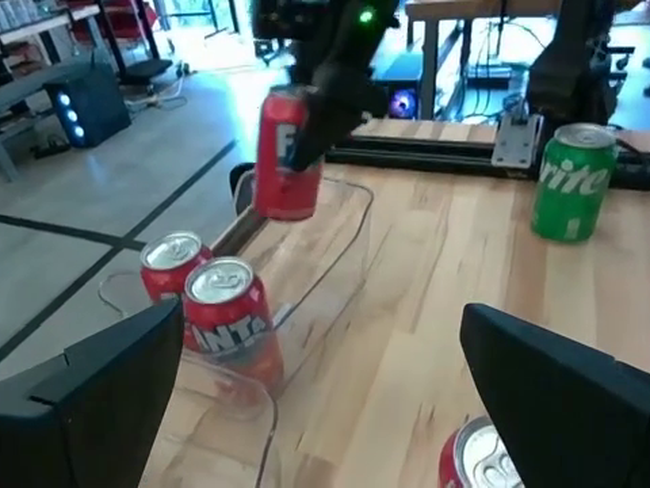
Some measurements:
Question: Actual length of the green can at (x=580, y=157), please.
Answer: 129 millimetres

Question: Tell me the distance from the viewpoint to the red soda can at (x=287, y=189).
Answer: 408 millimetres

Question: Camera distance of the green can at (x=580, y=157)?
Answer: 439 millimetres

Question: Now find how far the red soda can at (x=287, y=189) is from the green can at (x=580, y=157).
Answer: 300 millimetres

